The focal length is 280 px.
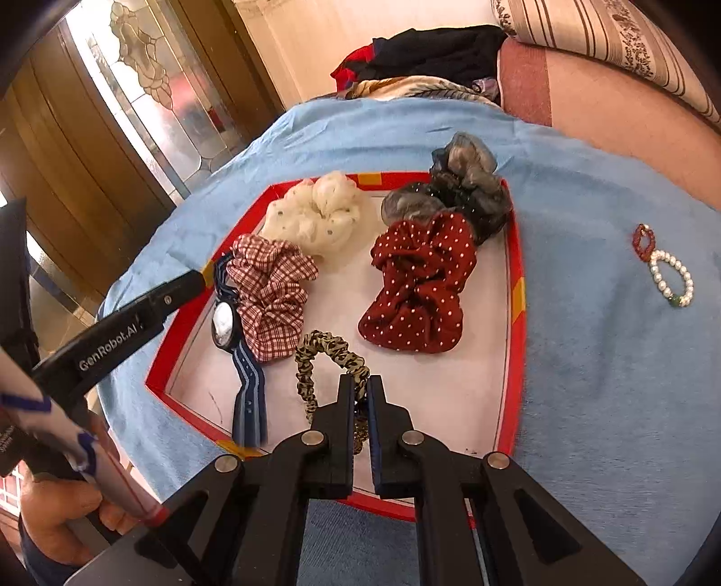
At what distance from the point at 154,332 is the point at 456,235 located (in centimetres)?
17.6

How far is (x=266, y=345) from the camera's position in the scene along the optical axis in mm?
181

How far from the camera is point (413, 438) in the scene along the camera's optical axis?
76mm

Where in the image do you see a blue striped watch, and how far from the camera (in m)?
[225,324], 0.199 m

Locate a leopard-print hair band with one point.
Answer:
(315,356)

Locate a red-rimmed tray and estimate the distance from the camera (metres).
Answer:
(516, 252), 0.162 metres

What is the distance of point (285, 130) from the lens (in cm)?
50.3

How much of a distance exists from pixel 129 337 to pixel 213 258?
0.569ft

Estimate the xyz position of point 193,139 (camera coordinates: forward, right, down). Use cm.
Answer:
(68.4, -54.9, -58.2)

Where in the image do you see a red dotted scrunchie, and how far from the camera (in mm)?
[419,284], 161 mm

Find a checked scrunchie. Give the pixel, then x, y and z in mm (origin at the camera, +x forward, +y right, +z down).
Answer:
[273, 298], at (185, -57, -10)

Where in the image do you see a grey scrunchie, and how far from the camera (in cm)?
(455,189), 18.7 cm

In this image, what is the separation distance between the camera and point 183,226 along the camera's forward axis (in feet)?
1.30

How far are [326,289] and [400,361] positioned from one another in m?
0.08

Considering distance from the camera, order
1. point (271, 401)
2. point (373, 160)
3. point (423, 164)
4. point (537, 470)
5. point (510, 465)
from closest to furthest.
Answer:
1. point (510, 465)
2. point (537, 470)
3. point (271, 401)
4. point (423, 164)
5. point (373, 160)

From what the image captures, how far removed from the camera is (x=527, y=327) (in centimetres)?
15.8

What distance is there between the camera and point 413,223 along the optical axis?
18.6 cm

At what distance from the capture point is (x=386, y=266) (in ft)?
0.55

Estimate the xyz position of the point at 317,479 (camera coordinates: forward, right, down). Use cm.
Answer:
(6.5, -1.0, 4.5)

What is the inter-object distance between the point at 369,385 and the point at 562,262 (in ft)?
0.61

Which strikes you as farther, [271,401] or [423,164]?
[423,164]

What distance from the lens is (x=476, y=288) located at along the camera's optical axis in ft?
0.59

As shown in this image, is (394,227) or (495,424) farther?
(394,227)
